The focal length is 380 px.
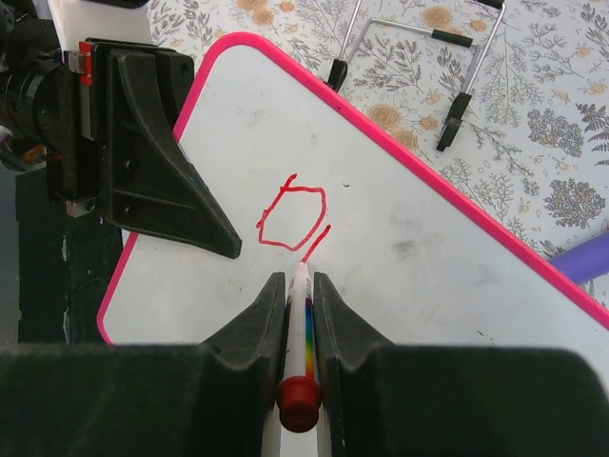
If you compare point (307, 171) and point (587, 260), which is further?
point (587, 260)

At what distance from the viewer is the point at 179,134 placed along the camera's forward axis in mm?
210

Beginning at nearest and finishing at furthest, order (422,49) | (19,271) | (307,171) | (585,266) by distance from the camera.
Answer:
(307,171), (585,266), (19,271), (422,49)

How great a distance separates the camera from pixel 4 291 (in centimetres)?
41.8

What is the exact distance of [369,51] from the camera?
49.3 centimetres

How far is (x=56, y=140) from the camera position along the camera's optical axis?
220mm

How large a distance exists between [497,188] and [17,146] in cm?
59.1

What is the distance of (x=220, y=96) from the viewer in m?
0.192

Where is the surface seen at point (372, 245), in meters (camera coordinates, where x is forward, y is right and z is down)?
(0.193, 0.035, 0.006)

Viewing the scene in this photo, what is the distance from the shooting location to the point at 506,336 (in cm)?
18.1

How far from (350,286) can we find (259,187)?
7.3 cm

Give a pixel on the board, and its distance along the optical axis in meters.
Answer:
[447, 276], 0.181 meters

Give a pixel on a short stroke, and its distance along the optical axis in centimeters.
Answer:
(319,241), 20.2 centimeters

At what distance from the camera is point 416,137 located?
1.453 ft

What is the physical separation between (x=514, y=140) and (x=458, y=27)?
0.184 metres

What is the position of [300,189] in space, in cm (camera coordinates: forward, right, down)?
(19.6, -0.2, -2.2)

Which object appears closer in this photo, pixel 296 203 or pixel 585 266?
pixel 296 203

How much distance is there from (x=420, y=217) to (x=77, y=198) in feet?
0.620

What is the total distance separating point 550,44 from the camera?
475mm

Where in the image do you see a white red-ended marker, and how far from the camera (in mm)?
(303, 319), 115 mm
